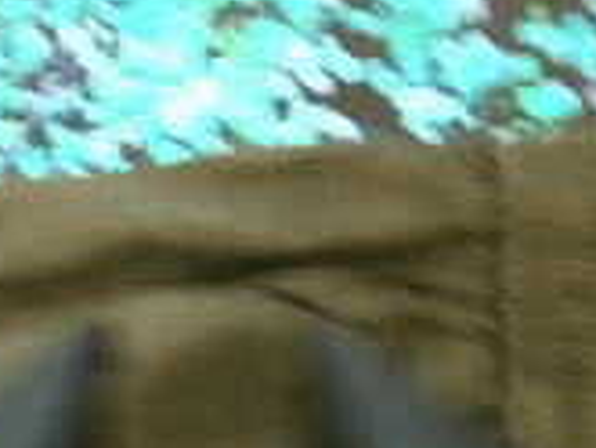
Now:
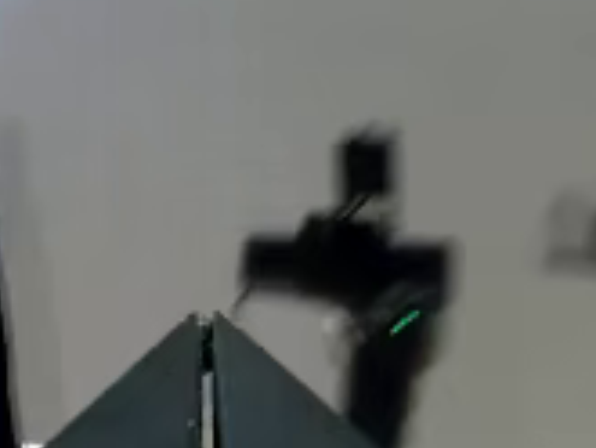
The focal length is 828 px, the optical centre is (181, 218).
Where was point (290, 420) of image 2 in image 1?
on the gripper
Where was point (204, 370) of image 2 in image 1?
on the gripper
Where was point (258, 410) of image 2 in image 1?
on the gripper
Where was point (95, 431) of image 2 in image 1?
on the gripper
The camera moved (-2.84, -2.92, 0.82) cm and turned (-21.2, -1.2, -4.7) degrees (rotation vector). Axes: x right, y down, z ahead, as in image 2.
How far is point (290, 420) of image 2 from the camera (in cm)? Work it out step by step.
Same point in image 1: it moves with the camera, so can't triangulate
Estimated depth: about 11.7 cm
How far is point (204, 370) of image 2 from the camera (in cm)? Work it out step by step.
Same point in image 1: it moves with the camera, so can't triangulate
Estimated depth: about 14.0 cm
